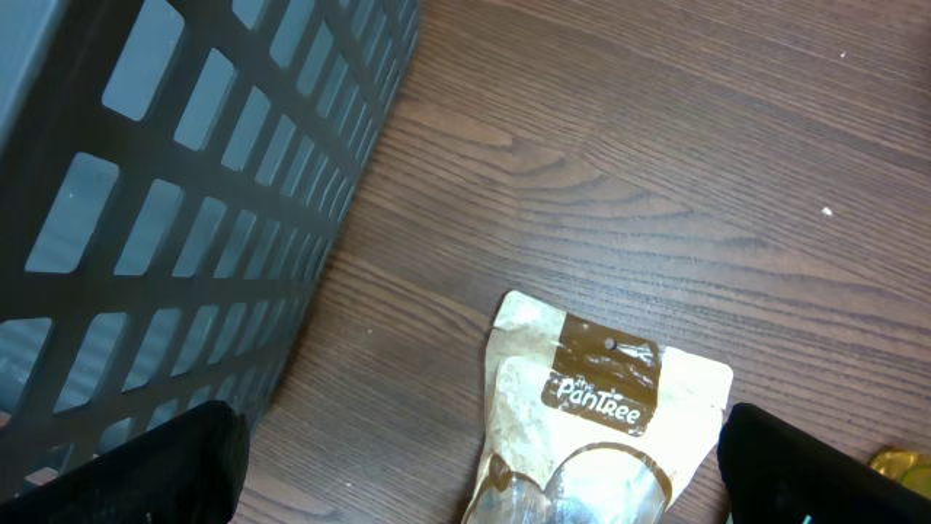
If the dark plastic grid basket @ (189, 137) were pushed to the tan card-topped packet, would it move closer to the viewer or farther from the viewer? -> Farther
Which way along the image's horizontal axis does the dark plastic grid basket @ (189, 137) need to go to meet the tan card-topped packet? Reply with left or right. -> Right
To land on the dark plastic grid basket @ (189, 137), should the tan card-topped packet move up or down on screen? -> Up
